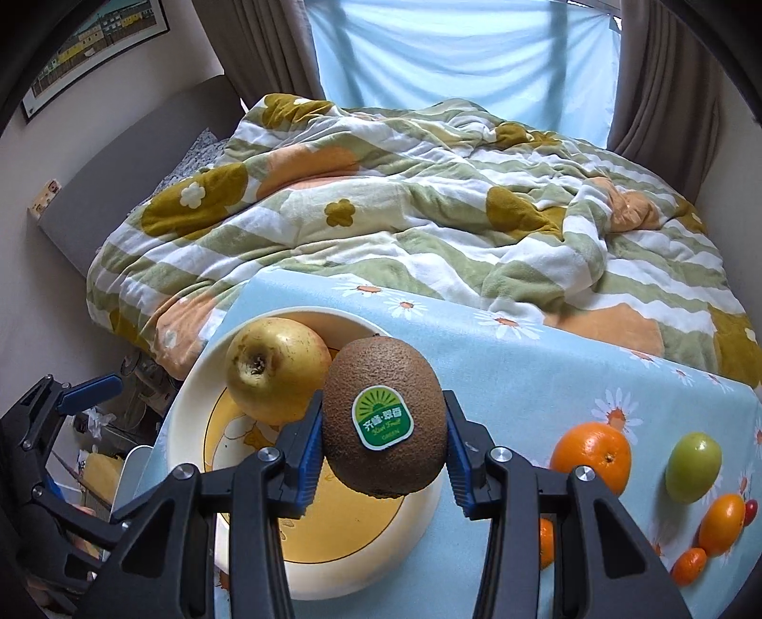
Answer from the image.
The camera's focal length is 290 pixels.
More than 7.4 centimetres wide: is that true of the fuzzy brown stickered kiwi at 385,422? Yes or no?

No

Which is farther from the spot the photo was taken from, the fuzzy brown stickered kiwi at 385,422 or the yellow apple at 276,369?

The yellow apple

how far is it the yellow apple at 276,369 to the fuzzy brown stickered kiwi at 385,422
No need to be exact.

9 centimetres

